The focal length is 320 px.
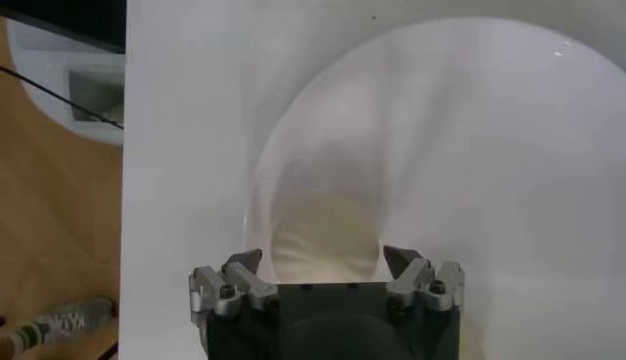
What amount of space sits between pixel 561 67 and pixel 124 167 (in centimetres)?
34.8

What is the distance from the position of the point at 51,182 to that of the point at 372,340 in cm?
129.2

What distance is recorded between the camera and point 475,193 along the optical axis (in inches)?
9.92

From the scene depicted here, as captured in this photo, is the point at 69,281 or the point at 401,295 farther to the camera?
the point at 69,281

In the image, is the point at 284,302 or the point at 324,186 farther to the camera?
the point at 324,186

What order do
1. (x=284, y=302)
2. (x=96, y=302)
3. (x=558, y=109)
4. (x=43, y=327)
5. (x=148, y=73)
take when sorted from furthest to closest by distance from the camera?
(x=96, y=302), (x=43, y=327), (x=148, y=73), (x=558, y=109), (x=284, y=302)

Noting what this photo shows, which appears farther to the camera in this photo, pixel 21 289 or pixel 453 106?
pixel 21 289

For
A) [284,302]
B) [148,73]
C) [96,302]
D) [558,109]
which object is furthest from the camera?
[96,302]

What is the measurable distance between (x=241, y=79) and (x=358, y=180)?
0.412 ft

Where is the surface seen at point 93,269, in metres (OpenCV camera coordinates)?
(-0.738, 0.279, 1.063)

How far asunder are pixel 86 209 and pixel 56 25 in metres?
0.625

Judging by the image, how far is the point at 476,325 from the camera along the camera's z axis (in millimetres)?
258

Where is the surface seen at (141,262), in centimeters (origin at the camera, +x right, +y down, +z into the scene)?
(-14.9, 6.6, 27.4)

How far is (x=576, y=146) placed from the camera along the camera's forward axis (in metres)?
0.239

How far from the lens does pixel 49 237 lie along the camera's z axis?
106.4cm

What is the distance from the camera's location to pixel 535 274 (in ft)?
0.830

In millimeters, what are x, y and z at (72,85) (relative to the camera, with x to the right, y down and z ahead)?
(-609, -251, 801)

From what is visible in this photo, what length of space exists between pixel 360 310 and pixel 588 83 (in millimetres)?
232

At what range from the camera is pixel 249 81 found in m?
0.262

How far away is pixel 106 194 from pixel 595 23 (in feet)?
3.979

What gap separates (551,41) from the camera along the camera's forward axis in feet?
0.734

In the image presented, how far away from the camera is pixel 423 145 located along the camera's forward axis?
250 mm

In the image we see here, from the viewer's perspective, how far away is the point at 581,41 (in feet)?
0.809
